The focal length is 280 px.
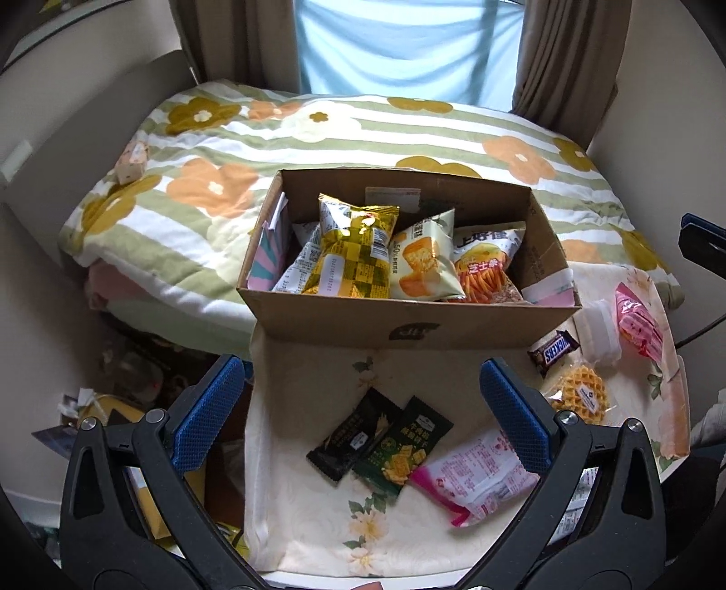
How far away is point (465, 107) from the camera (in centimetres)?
97.2

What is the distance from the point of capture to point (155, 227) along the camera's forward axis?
0.481m

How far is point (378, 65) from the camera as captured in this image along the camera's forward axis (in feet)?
3.628

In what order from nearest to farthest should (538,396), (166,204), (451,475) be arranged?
1. (538,396)
2. (451,475)
3. (166,204)

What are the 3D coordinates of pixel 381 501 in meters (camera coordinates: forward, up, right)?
(0.206, -0.216, 0.018)

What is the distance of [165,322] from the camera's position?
578mm

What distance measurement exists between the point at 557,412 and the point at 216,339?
67.3 centimetres

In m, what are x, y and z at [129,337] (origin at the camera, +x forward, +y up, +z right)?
(0.827, -0.242, -0.957)

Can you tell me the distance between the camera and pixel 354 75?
116.1cm

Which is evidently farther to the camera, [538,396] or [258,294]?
[258,294]

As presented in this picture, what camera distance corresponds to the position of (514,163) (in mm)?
804

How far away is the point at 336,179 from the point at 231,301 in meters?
0.347

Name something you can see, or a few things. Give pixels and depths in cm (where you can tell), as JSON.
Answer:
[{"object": "cloth-covered table", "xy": [313, 521]}, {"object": "cardboard box", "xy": [399, 317], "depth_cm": 22.7}, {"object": "bed", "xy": [190, 226], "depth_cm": 54.2}]

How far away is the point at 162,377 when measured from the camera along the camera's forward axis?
2.677ft

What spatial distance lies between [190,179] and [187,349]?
58.2 centimetres

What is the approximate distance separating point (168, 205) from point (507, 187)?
0.677 meters

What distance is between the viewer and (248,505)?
0.522 ft

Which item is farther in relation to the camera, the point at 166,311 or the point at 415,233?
the point at 166,311
